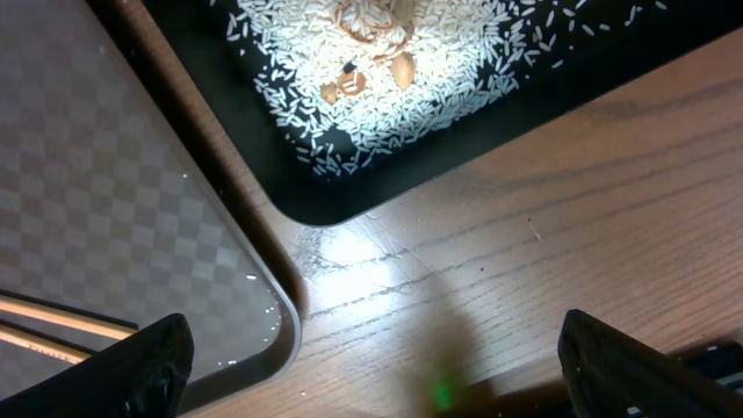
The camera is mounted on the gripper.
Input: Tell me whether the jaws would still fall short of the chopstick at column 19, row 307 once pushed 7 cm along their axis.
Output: yes
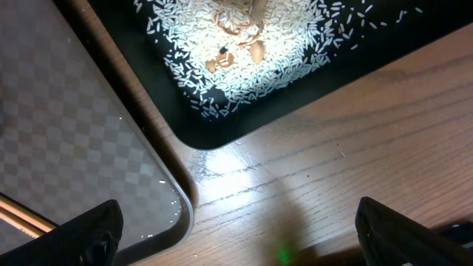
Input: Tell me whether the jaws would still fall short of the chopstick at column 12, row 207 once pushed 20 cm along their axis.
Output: no
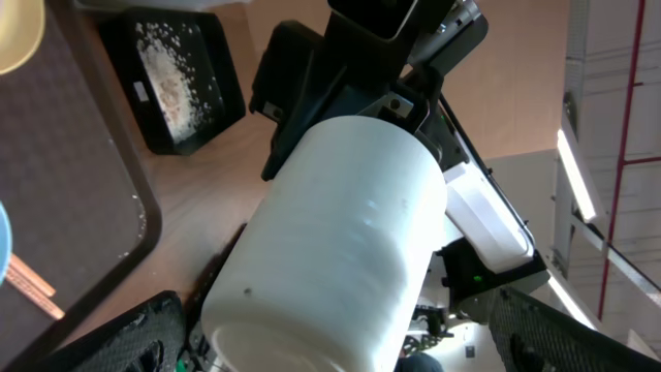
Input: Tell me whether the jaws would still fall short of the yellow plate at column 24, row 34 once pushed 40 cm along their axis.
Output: no
